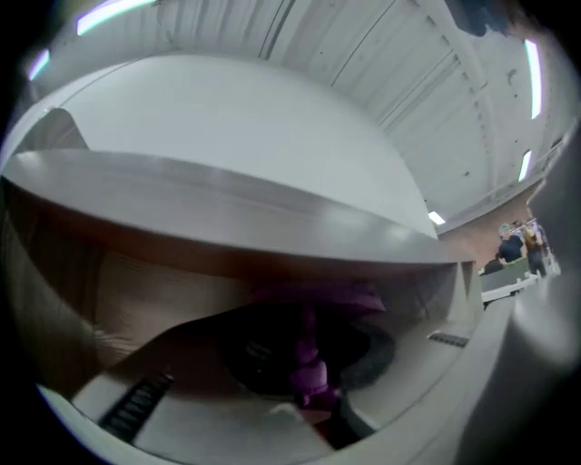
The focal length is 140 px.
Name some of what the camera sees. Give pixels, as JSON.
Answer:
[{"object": "shelf board", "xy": [228, 202]}, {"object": "cloth", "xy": [310, 374]}]

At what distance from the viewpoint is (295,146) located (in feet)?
0.97

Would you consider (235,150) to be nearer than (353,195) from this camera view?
Yes

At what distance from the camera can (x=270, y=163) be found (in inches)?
9.37

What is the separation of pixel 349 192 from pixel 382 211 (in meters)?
0.13

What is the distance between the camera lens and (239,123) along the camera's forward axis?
0.25 m

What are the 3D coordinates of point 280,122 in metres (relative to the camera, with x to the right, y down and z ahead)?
(-0.040, -0.298, 0.318)

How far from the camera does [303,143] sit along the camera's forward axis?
31.8 centimetres

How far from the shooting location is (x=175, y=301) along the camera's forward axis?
95 mm

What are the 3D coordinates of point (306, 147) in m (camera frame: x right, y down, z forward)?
(0.027, -0.209, 0.313)

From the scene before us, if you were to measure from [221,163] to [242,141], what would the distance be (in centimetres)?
7.7

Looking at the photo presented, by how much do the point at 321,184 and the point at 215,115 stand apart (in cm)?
29.0

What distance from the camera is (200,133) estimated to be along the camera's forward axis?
19.4 centimetres

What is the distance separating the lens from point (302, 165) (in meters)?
0.28

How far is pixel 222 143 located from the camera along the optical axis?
0.21 metres

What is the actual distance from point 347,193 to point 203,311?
0.34 meters

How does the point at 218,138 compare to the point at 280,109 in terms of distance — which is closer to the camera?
the point at 218,138
